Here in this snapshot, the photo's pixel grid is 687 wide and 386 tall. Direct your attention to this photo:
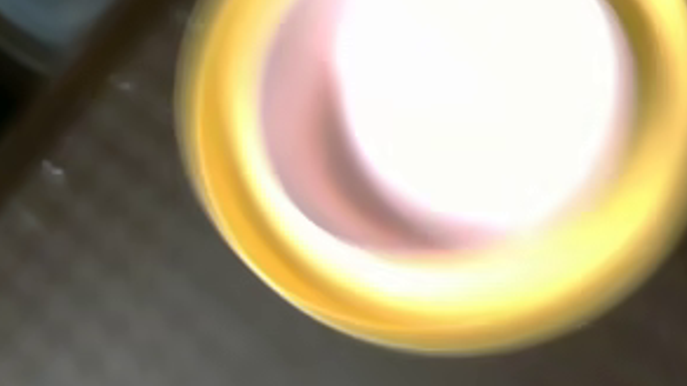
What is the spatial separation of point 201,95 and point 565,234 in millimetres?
145

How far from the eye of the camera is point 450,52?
271mm

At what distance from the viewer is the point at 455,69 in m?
0.271

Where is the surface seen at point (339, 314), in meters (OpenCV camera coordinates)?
(-0.001, 0.043, 0.269)

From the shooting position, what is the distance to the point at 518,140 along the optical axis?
265mm

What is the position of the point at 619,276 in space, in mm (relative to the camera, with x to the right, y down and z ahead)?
(93, 28, 254)

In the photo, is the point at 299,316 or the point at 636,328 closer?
the point at 636,328

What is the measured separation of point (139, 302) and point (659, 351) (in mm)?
191

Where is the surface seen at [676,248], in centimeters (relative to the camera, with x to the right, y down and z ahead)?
(11.7, 2.0, 26.6)

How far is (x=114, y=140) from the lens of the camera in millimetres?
316

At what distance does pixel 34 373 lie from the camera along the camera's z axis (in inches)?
11.66

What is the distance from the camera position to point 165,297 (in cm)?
29.4

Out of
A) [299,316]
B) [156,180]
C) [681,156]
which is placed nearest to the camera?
[681,156]

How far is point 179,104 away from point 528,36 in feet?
0.466

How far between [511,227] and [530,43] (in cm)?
6.5

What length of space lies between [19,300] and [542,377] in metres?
0.204

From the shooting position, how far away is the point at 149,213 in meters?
0.305

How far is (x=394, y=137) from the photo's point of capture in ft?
0.939

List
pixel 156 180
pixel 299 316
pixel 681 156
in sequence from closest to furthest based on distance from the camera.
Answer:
1. pixel 681 156
2. pixel 299 316
3. pixel 156 180

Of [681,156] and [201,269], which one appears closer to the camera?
[681,156]

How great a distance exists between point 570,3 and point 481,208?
7.7cm

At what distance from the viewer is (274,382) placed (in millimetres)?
279

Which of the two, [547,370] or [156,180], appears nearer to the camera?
[547,370]
